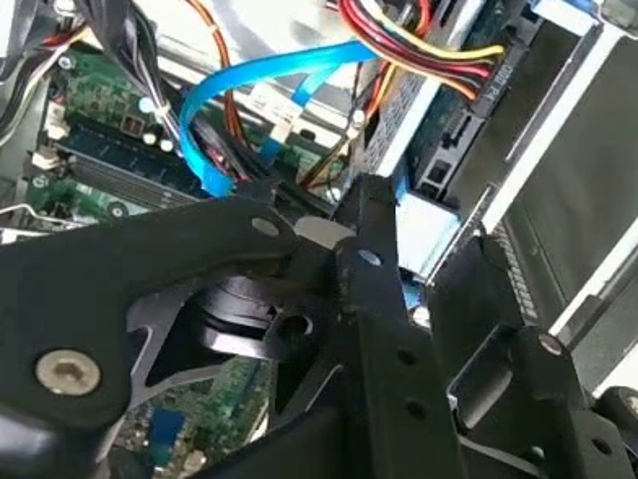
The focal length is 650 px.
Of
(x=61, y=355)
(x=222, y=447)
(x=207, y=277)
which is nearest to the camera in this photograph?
(x=61, y=355)

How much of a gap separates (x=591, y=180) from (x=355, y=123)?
0.355 ft

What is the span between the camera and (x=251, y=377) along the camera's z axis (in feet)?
1.422

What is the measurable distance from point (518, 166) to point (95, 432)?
0.170 metres

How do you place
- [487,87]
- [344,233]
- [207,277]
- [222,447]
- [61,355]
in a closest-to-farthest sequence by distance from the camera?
1. [61,355]
2. [207,277]
3. [344,233]
4. [487,87]
5. [222,447]

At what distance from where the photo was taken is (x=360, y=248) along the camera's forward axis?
119 mm

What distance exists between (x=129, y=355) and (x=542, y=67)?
160 mm

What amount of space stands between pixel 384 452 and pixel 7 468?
3.8cm

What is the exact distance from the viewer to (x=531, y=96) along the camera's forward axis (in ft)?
0.641

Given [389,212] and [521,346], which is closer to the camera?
[521,346]

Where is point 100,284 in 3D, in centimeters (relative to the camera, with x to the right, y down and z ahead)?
(-2.7, 0.6, 8.2)

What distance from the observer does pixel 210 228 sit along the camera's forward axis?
0.338 feet

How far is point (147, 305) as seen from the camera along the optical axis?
3.34 inches

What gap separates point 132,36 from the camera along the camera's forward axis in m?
0.260

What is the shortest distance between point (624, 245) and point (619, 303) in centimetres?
2.0

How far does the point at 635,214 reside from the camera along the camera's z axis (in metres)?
0.241

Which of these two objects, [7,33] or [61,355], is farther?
[7,33]

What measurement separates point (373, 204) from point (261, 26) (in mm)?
228

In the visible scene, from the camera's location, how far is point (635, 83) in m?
0.269

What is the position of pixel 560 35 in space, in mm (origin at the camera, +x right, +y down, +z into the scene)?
(70, -60, 186)

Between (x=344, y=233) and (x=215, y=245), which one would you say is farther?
(x=344, y=233)

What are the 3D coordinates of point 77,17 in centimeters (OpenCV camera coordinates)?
(-10.8, -10.0, 30.7)

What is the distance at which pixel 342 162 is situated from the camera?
307 mm
